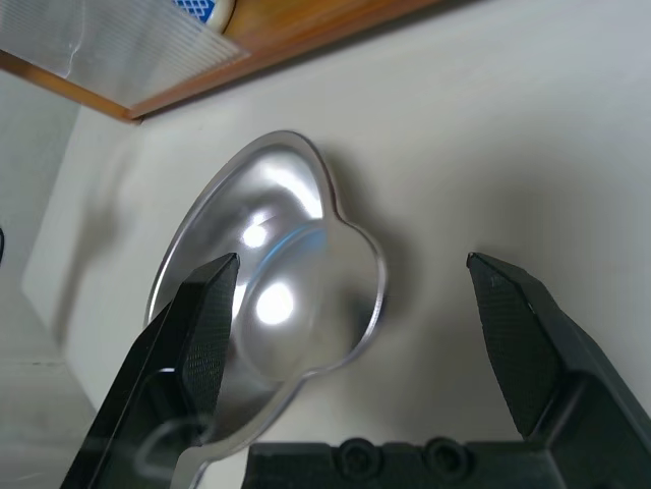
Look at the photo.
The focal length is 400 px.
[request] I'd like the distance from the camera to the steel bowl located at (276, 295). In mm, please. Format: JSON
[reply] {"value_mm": 204}
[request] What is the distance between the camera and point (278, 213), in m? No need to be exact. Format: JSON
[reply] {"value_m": 0.20}
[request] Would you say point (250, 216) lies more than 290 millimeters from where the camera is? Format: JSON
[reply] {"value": false}
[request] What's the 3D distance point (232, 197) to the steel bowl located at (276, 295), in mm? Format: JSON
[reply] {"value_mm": 55}
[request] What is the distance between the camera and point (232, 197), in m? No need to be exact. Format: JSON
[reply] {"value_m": 0.20}
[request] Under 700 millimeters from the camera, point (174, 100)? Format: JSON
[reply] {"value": true}
